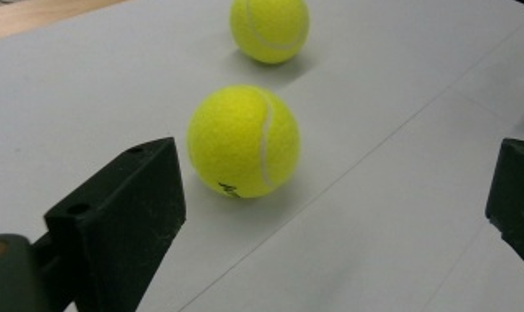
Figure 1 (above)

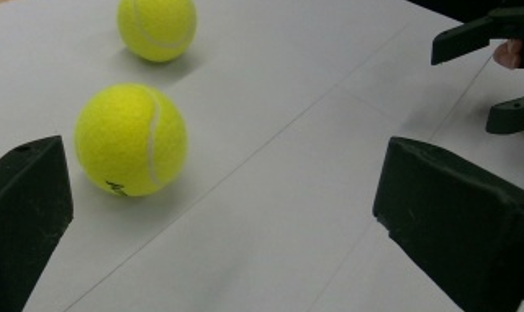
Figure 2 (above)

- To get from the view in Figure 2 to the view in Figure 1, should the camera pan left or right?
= left
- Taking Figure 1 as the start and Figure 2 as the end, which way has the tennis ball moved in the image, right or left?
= left
